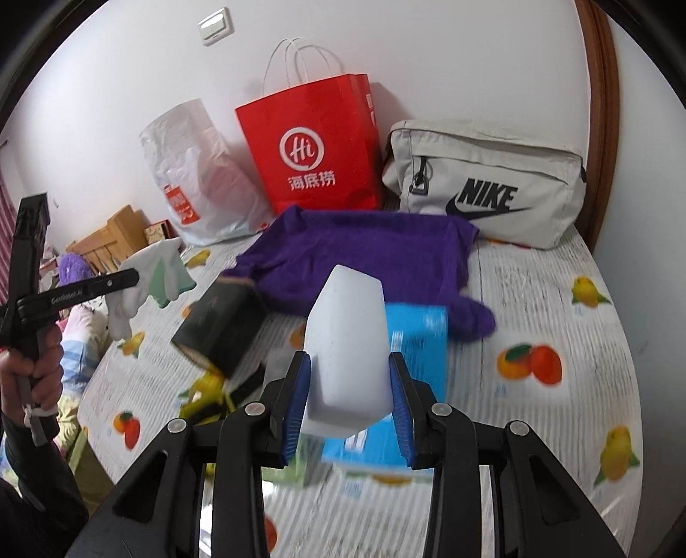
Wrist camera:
**If you measured straight from the purple cloth at pixel column 364, row 253 to pixel column 517, row 260 with a ruler, what would you get (millimeters)? Roughly is fine. If something is missing from the image, reply "skip".**
They're about 242 mm apart.

**From this vantage point, how far off is pixel column 504, row 356 (millimeters)? Roughly is fine.**
Pixel column 504, row 356 sits about 244 mm away.

